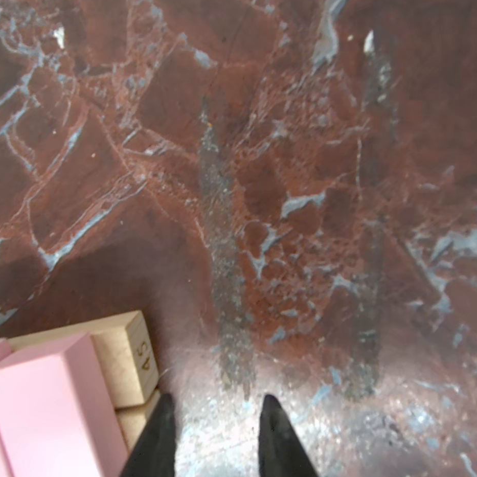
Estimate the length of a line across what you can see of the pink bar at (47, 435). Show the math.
True span ~ 3.3 cm
Edges: (5, 449), (114, 414)
Span in the image = sqrt((114 - 5)**2 + (449 - 414)**2) = 114 px
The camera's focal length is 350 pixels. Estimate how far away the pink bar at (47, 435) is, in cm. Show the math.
Distance from the camera = focal length * true span / span in the image = 350 * 3.3 / 114 = 10.1 cm
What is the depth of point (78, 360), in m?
0.10
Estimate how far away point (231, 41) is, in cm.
11.2
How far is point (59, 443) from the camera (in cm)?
10.2
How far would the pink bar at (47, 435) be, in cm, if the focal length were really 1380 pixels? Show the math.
Distance from the camera = focal length * true span / span in the image = 1380 * 3.3 / 114 = 39.9 cm
